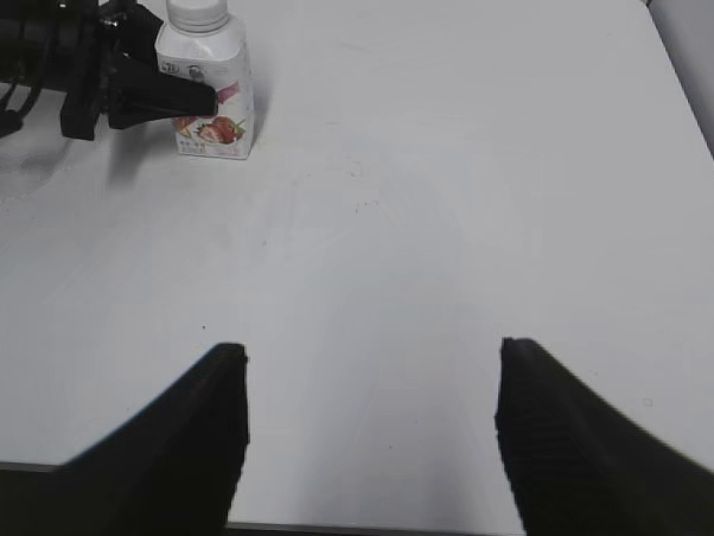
Can you say whether the gripper must move left to come in line with the ribbed white cap seen at [198, 17], which is not moving?
Answer:
Yes
In which horizontal direction must the bottle be translated to be centred in the frame?
Answer:
Right
Is 0.1 m of forward travel enough to carry the fingertips beyond the point where they line up with the ribbed white cap seen at [198, 17]?
Answer:
No
